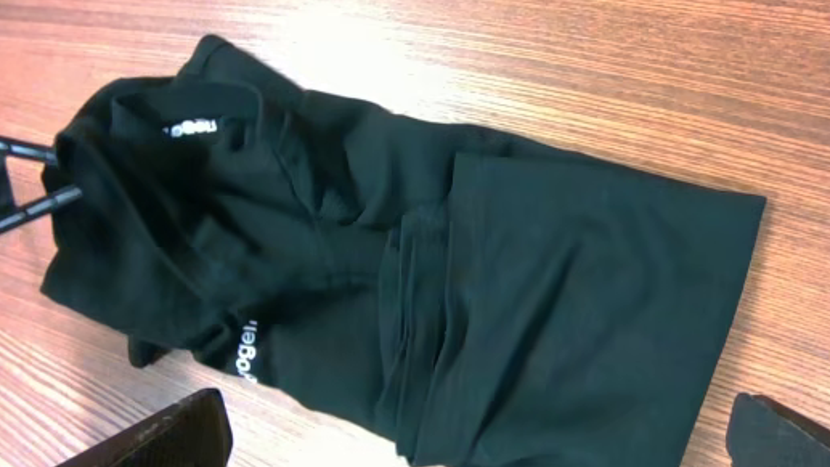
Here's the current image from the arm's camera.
Operator: After the gripper moves 8.7 centimeters in its pointing direction, are the fingertips short of the point level with the small white logo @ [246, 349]? (yes/no)
Robot: Yes.
Operator: Is the gripper located left or right of the black garment @ [467, 283] in the camera view?
Robot: Right.
Operator: To put the small white logo where the black garment @ [467, 283] is, should it go right or left in the photo?
Robot: Right.
